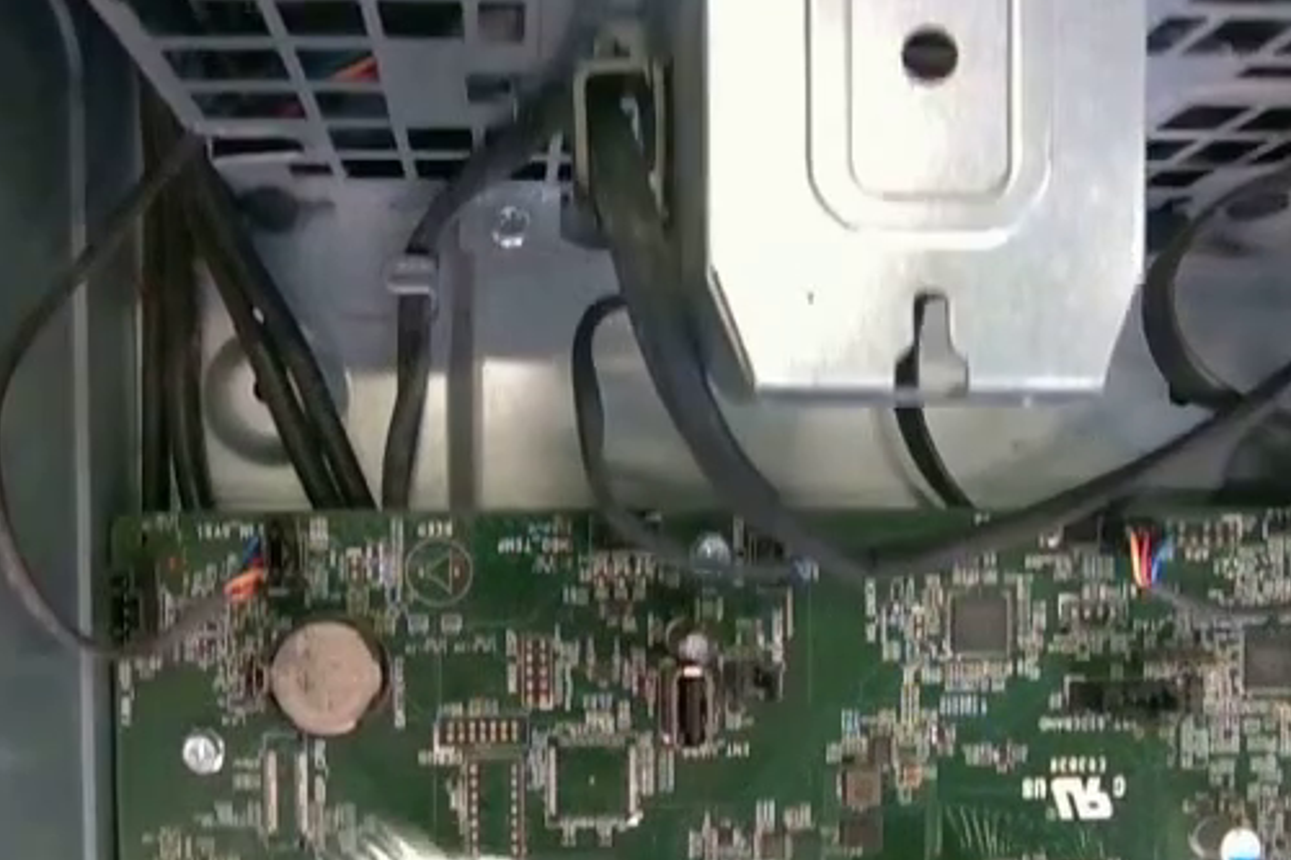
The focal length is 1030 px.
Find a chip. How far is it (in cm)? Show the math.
Location: (979, 613)
Edge pixels: (979, 590), (979, 654)
Apparent size = 654 - 590 = 64 px
True size: about 1.2 cm
Distance from the camera = focal length * true size / apparent size = 1030 * 1.2 / 64 = 19.3 cm
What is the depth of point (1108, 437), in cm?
20.8
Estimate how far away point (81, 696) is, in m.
0.181
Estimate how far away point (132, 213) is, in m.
0.168
